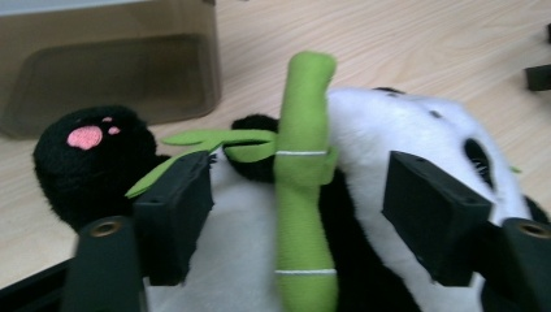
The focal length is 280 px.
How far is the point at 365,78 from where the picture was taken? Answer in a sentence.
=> The depth of the point at 365,78 is 28.7 centimeters.
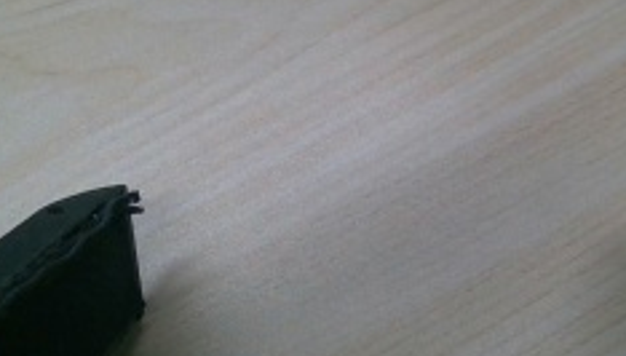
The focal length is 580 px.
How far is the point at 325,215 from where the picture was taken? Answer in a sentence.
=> The depth of the point at 325,215 is 10.8 centimeters.
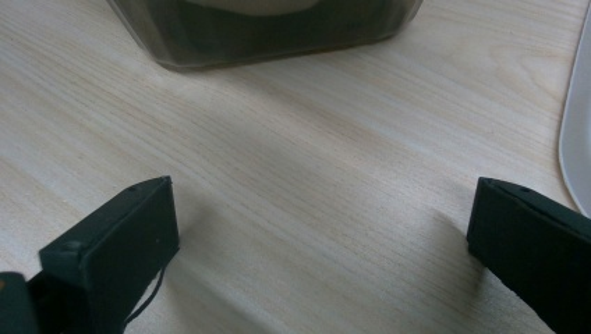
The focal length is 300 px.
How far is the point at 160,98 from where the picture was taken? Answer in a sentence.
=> The depth of the point at 160,98 is 12.3 centimeters.
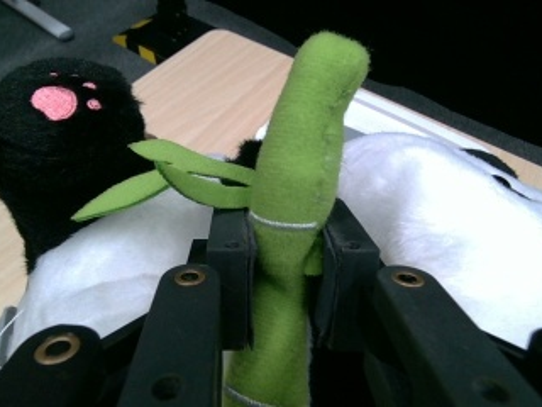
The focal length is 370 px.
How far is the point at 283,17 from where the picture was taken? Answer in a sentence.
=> The depth of the point at 283,17 is 163.9 centimeters.
